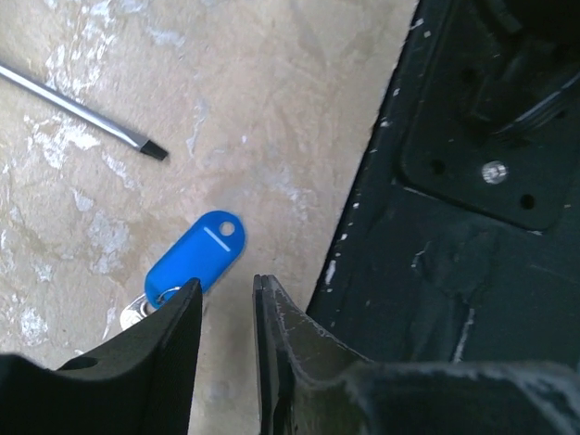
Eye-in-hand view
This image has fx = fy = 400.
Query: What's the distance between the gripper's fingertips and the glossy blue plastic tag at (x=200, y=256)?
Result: Close to 20mm.
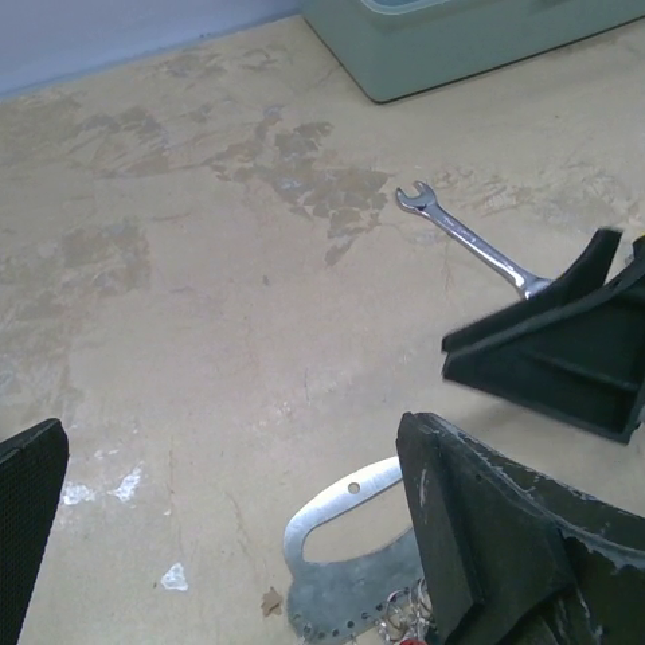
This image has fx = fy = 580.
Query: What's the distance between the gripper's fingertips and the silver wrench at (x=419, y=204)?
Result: Close to 406mm.
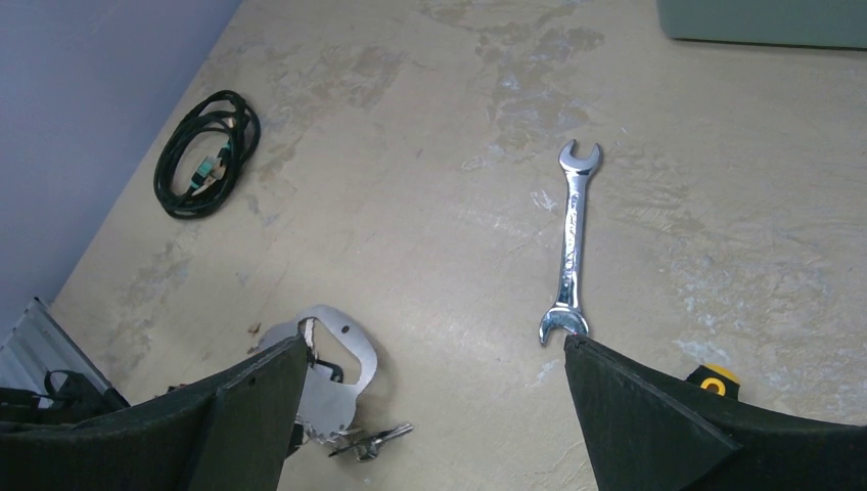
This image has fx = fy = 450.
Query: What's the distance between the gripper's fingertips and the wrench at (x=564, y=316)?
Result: Close to 195mm.
